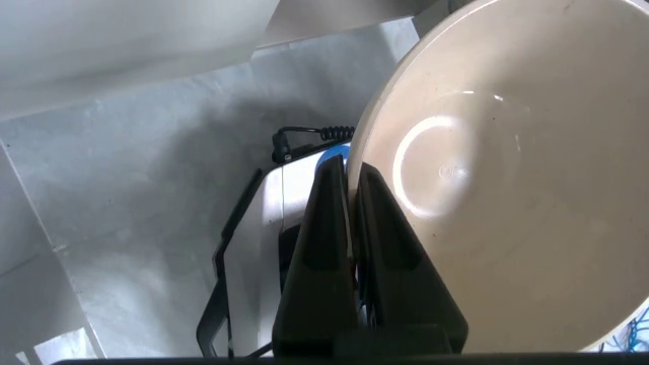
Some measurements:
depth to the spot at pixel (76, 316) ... 23.2 in
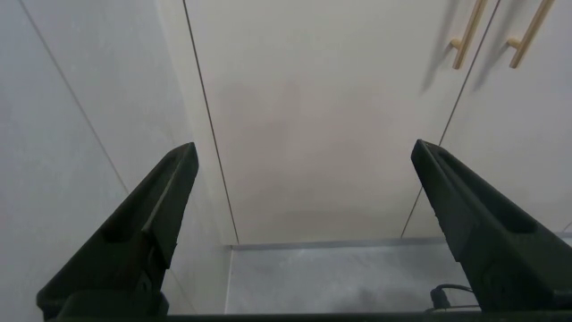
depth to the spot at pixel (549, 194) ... 24.1 in
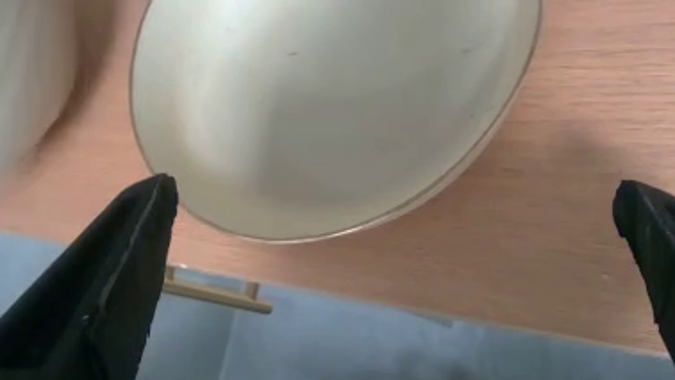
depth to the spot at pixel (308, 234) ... 7.5 in
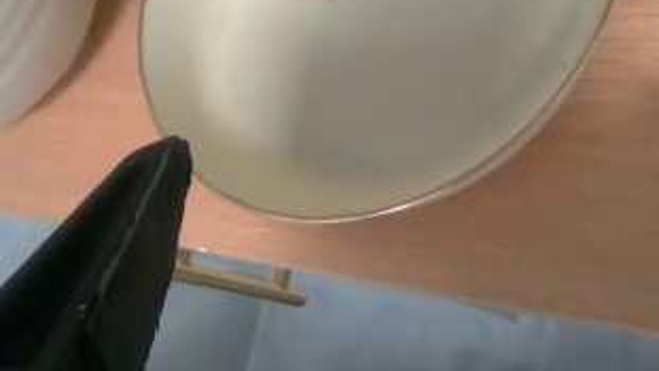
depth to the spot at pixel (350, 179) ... 8.4 in
